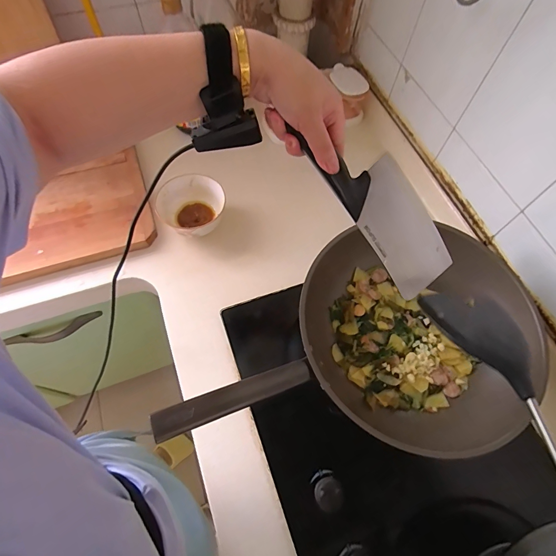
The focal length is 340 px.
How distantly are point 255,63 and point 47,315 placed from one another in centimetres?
60.7

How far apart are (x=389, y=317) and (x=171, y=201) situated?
465 millimetres

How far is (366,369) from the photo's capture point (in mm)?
503

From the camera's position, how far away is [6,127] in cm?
21.6

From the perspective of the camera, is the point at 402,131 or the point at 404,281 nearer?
the point at 404,281

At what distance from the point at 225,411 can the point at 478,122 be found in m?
0.631

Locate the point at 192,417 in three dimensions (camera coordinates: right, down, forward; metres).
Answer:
(-0.093, 0.151, 0.370)

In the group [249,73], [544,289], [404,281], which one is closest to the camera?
[249,73]

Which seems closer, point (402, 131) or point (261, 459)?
point (261, 459)

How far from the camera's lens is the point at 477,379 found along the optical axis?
1.642 feet

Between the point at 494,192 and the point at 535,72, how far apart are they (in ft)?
0.627

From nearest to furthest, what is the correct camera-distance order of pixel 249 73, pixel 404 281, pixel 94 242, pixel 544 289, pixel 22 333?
pixel 249 73, pixel 404 281, pixel 544 289, pixel 94 242, pixel 22 333

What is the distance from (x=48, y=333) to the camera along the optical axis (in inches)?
29.01

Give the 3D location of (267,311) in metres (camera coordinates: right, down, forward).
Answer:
(-0.028, 0.094, 0.938)

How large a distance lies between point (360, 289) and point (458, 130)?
1.207 ft

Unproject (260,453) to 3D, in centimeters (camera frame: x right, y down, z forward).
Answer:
(-2.6, 26.7, 51.9)

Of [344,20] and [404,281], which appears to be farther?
[344,20]

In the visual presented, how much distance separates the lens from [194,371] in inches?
21.72

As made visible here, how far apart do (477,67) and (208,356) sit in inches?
25.84

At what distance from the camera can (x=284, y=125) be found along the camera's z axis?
0.328 metres

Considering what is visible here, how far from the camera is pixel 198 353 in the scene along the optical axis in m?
0.567

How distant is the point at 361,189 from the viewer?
14.71 inches

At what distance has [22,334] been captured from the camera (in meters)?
0.720
